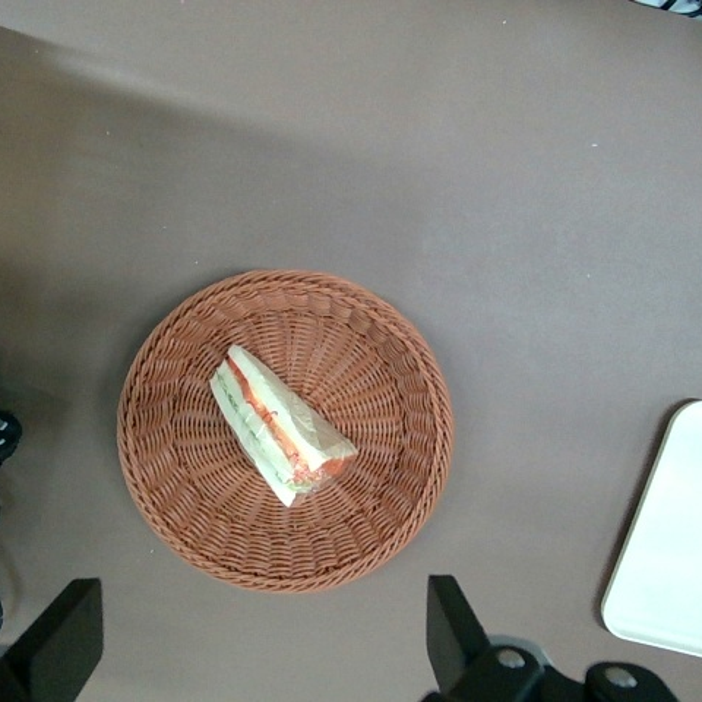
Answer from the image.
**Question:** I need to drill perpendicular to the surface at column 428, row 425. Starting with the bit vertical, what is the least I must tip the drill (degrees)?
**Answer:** approx. 54°

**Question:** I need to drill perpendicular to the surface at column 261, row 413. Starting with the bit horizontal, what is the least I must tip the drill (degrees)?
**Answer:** approx. 50°

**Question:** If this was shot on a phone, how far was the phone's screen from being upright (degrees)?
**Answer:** approx. 82°

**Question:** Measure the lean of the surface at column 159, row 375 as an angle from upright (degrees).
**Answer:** approx. 30°

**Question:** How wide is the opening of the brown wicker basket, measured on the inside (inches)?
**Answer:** approx. 10.7 in

